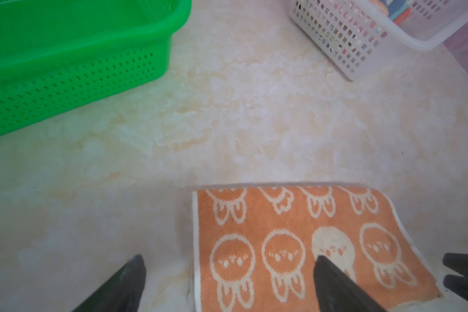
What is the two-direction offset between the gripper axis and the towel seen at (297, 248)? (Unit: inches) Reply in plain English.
Go 3.2 inches right and 3.5 inches down.
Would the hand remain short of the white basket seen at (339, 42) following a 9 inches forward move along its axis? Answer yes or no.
Yes.
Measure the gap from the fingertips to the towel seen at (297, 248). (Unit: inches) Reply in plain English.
About 5.8 inches from the towel seen at (297, 248).
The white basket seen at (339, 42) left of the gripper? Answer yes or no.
No.
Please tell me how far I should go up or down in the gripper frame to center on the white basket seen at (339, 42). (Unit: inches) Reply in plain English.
4.7 inches up in the wrist view.
